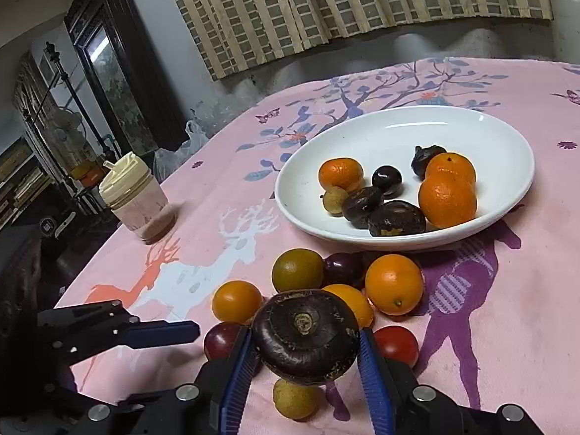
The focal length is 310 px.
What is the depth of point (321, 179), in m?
0.286
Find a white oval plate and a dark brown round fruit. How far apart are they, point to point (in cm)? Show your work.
White oval plate: pixel (404, 123), depth ≈ 34.7 cm
Dark brown round fruit: pixel (305, 342), depth ≈ 11.0 cm
Gap in the image plane ≈ 23.7 cm
Depth gap = 34.7 − 11.0 = 23.7 cm
Straight-line distance = √(gap in the image plane² + depth gap²) = √(23.7² + 23.7²) = 33.5 cm
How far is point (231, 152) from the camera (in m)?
0.535
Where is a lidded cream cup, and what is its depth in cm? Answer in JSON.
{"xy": [134, 203], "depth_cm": 36.4}
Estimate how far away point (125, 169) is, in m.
0.349
